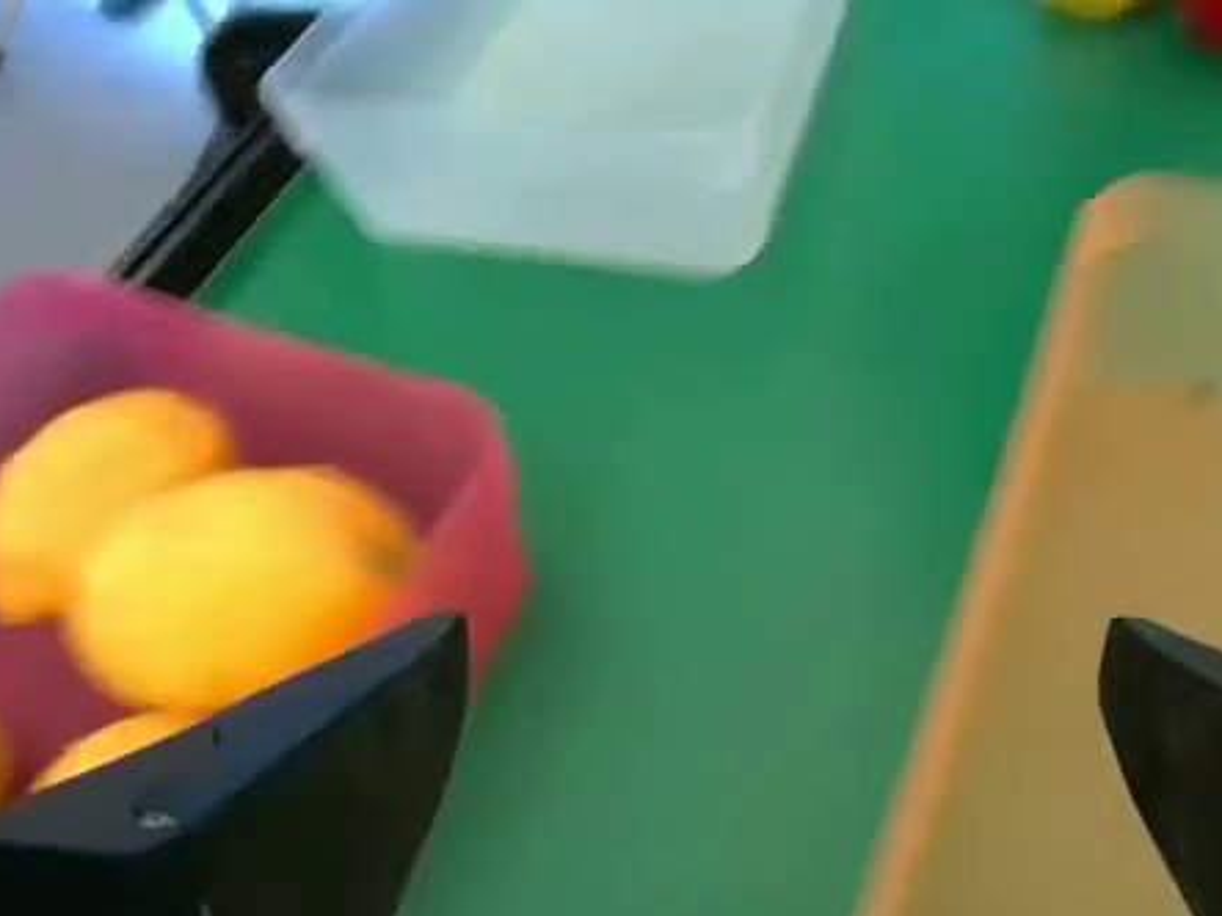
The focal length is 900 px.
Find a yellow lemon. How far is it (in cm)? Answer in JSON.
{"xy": [241, 575], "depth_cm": 21.8}
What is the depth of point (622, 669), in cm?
26.3
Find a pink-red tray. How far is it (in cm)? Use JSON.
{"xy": [70, 340], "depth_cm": 29.1}
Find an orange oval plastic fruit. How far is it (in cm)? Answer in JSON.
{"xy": [142, 440], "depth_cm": 25.9}
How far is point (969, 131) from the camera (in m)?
0.372
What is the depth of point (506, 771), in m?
0.250
